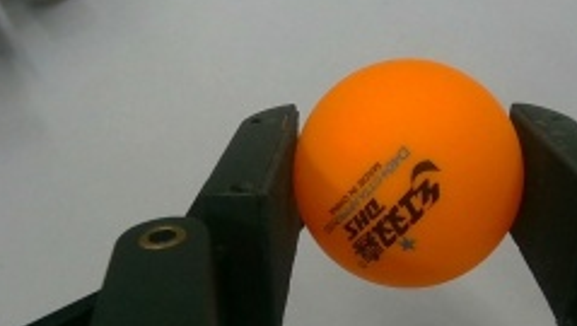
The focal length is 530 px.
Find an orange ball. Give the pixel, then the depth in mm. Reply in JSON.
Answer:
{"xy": [409, 170], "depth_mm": 73}

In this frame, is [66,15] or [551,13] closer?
[551,13]

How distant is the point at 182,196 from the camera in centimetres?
20.9

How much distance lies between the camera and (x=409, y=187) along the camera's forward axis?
0.239 ft

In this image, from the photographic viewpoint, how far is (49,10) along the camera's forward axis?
32.5 cm

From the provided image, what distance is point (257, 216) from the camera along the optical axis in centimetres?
7.3

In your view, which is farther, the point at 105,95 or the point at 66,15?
the point at 66,15

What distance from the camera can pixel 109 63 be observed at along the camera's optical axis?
27.5 centimetres

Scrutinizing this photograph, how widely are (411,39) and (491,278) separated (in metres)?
0.11

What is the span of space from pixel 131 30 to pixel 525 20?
19.6 cm

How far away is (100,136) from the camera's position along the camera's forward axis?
0.25 metres

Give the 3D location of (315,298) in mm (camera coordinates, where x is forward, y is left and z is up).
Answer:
(166, -9, -43)

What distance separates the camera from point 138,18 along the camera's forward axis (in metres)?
0.29

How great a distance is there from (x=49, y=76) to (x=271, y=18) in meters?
0.12

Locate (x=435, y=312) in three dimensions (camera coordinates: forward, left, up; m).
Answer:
(0.150, -0.043, -0.044)

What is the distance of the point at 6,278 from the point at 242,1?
0.520 feet

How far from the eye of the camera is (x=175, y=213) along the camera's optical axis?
0.20m

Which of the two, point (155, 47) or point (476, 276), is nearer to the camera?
point (476, 276)
